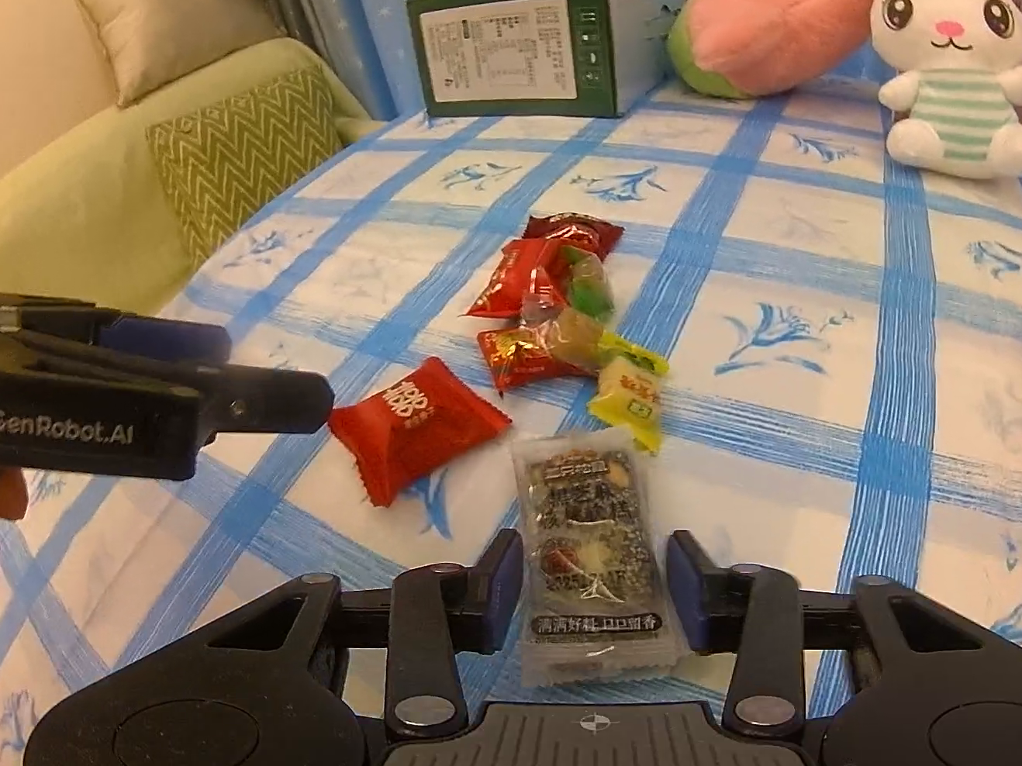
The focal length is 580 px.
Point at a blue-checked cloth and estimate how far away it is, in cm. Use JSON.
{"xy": [903, 356], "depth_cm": 23.4}
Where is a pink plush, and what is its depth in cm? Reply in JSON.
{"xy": [770, 27], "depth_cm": 38.7}
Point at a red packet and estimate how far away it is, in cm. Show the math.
Pixel: (408, 429)
Endpoints: (392, 385), (443, 464)
Span in pixels = sqrt((443 - 392)^2 + (464 - 385)^2) = 94 px
True span: about 3.6 cm
Depth = focal length * true span / span in pixels = 580 * 3.6 / 94 = 22.2 cm
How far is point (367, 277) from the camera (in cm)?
32.4
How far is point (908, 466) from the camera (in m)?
0.197
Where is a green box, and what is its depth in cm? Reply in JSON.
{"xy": [571, 44], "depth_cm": 41.4}
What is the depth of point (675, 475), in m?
0.209
